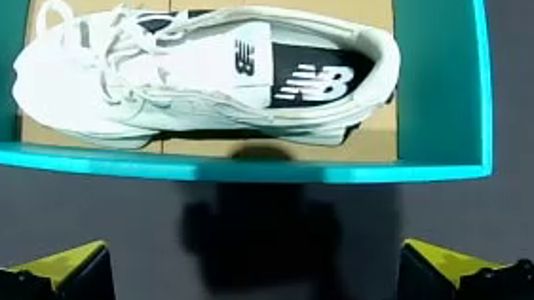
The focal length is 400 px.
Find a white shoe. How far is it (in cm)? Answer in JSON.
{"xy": [122, 76], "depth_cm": 25.6}
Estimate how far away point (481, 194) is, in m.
0.362
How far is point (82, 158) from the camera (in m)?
0.207
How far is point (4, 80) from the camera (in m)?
0.309
